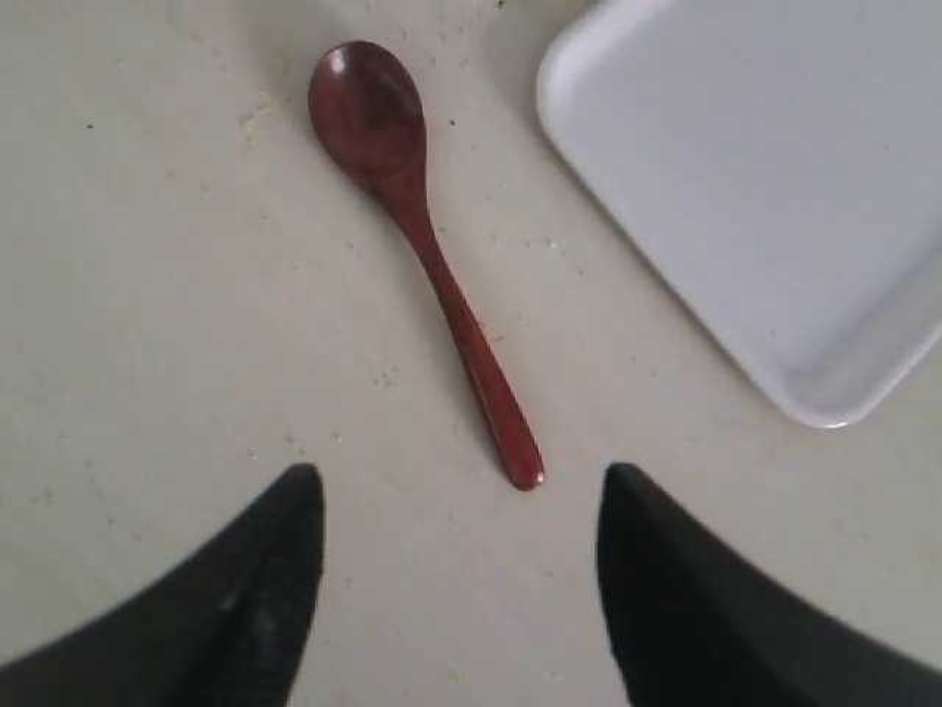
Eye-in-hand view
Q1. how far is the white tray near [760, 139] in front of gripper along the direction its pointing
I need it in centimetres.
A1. 22.2

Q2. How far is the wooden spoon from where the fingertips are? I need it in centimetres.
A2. 19.5

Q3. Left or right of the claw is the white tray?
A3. right

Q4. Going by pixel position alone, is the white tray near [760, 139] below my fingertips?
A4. no

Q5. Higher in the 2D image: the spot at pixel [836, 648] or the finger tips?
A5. the finger tips

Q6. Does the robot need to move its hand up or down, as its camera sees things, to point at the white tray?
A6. up

